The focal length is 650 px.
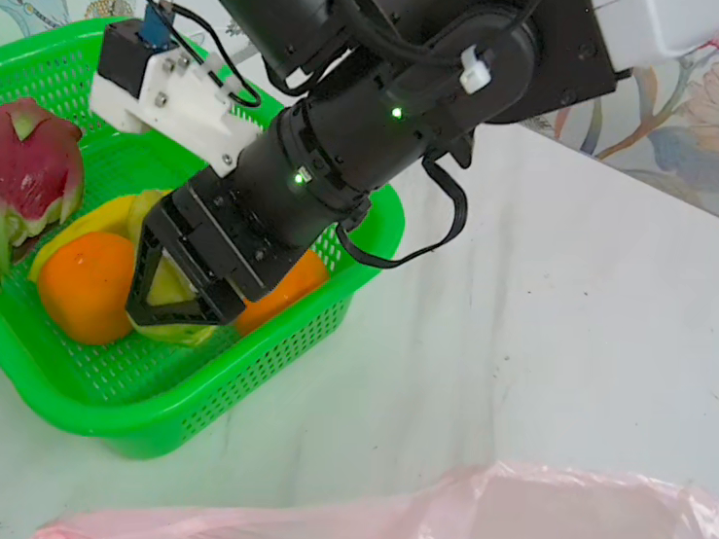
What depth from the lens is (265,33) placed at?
0.931 feet

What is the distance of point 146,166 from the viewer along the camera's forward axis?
60.5cm

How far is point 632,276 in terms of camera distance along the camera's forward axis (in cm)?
55.7

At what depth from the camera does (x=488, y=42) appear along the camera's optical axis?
0.242 m

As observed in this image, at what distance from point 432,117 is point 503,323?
0.891 ft

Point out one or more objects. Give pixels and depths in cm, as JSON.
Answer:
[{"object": "magenta dragon fruit", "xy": [25, 163], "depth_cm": 48.0}]

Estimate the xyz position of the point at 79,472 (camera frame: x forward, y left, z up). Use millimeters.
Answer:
(402, 178, -121)

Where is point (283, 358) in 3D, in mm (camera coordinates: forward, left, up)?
(437, 52, -57)

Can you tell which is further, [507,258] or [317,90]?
[507,258]

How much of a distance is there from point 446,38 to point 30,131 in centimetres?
36.7

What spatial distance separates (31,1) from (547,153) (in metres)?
0.499

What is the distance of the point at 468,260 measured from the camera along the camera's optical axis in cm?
55.6

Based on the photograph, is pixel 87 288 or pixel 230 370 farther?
pixel 87 288

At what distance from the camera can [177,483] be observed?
40.3 cm

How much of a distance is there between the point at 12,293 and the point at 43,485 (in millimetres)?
154

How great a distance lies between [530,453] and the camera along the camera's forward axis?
17.26 inches

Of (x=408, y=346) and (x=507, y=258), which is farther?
(x=507, y=258)

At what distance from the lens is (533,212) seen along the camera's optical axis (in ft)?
1.978
